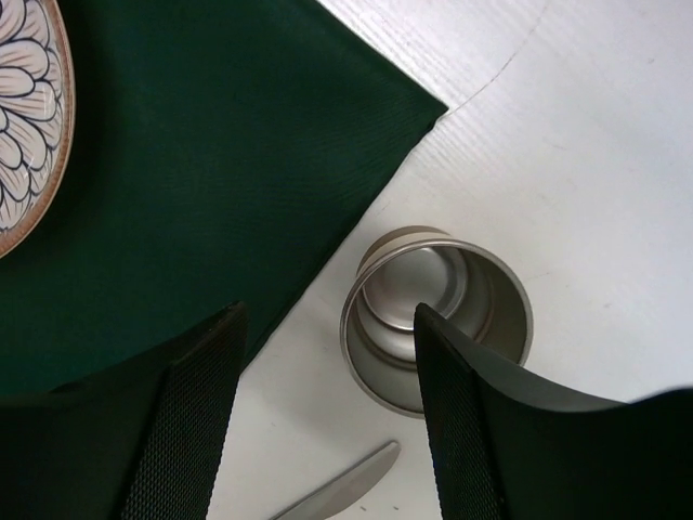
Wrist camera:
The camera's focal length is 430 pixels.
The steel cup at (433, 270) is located 0.113 m from the end effector's fingertips.
